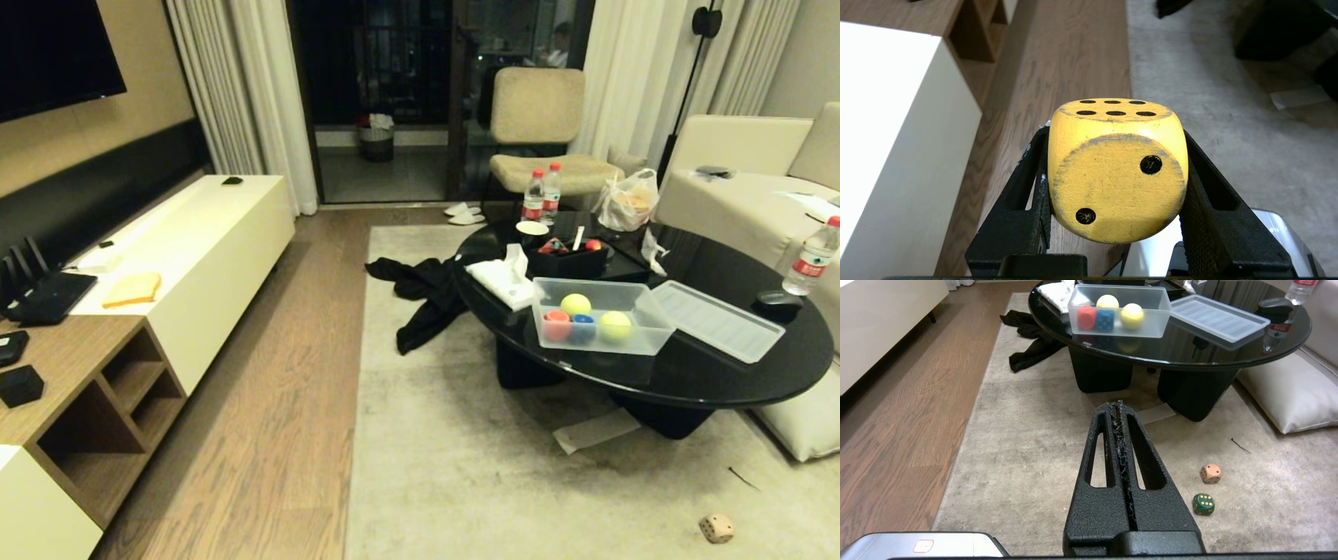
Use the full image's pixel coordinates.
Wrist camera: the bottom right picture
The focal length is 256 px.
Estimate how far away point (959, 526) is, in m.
0.72
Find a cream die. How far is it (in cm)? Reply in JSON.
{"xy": [1209, 472], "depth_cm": 79.7}
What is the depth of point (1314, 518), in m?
0.74
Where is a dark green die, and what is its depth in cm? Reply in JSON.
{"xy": [1203, 503], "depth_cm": 71.6}
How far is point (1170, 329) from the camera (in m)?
0.70
